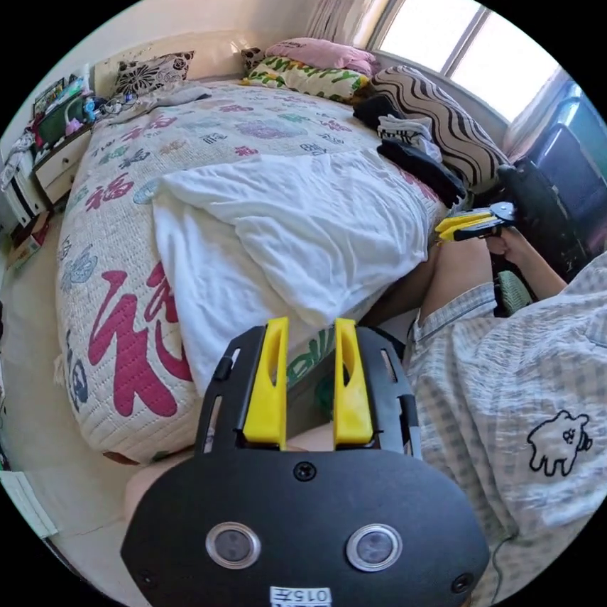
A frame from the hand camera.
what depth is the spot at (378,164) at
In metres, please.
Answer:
0.473m
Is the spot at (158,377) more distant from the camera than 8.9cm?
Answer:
yes
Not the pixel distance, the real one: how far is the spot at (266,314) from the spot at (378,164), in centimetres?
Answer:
55.2cm
